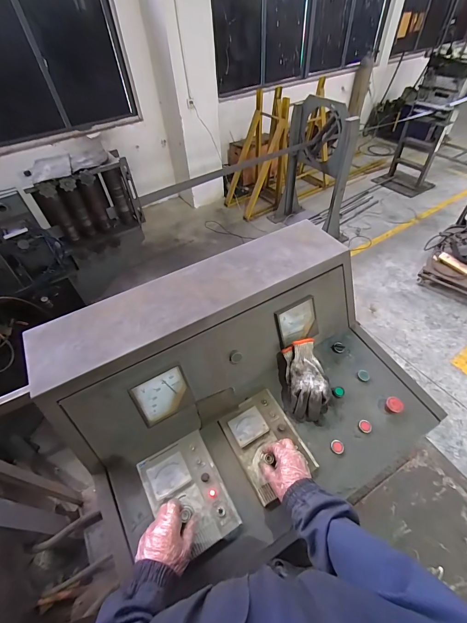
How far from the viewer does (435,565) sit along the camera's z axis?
42.84 inches

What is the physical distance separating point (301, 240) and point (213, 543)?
72.6cm

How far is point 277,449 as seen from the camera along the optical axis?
592 mm

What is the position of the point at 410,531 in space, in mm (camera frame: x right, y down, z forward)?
(716, 889, 1151)

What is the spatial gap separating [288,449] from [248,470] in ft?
0.347

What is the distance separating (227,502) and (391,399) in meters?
0.469

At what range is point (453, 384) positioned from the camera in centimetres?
228.4

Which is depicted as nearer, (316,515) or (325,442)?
(316,515)

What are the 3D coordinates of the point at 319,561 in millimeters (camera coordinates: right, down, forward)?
(132, 385, 438)

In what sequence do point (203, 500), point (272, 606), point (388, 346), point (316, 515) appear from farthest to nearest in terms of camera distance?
1. point (388, 346)
2. point (203, 500)
3. point (316, 515)
4. point (272, 606)

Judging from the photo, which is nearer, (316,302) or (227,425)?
(227,425)

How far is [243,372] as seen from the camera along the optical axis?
72.0 centimetres

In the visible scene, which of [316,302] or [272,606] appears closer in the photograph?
[272,606]

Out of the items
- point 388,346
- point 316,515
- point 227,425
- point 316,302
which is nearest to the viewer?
point 316,515

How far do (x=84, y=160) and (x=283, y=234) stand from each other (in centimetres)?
224.5

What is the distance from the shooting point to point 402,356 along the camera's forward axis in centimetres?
253.9

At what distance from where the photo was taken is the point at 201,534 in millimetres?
546

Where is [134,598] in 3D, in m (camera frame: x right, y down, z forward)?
(-0.143, 0.416, 0.412)

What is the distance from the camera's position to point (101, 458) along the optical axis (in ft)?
1.961

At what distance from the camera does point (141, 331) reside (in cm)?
57.9

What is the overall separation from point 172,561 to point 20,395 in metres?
0.514

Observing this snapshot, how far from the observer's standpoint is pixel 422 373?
2402 millimetres

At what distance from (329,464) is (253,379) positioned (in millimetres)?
259
